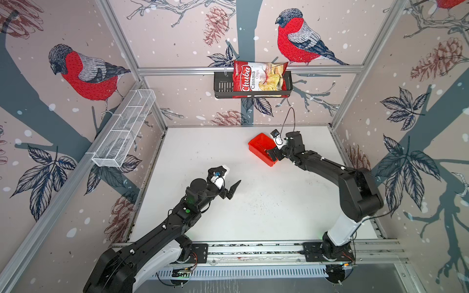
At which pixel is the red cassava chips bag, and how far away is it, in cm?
(248, 76), 89.0 cm
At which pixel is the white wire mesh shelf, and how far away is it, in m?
(112, 152), 0.706 m
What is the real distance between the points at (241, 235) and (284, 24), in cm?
99.2
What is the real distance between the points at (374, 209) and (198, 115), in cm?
104.4
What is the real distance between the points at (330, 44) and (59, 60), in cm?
108.4
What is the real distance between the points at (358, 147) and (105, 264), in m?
1.189
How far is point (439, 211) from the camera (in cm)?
61.1
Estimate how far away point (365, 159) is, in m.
0.964
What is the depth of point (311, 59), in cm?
93.8
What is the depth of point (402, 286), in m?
0.687
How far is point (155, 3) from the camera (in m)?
0.745
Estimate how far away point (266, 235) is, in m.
0.826
